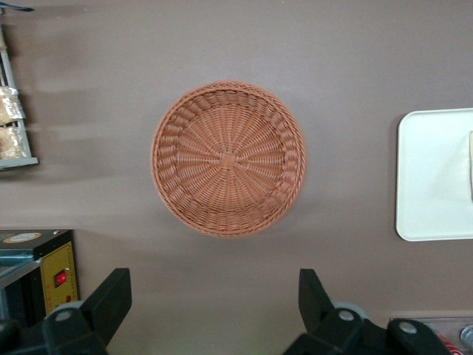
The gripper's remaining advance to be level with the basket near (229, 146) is 42.6 cm.
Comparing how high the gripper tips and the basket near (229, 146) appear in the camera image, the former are lower.
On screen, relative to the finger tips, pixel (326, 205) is higher.
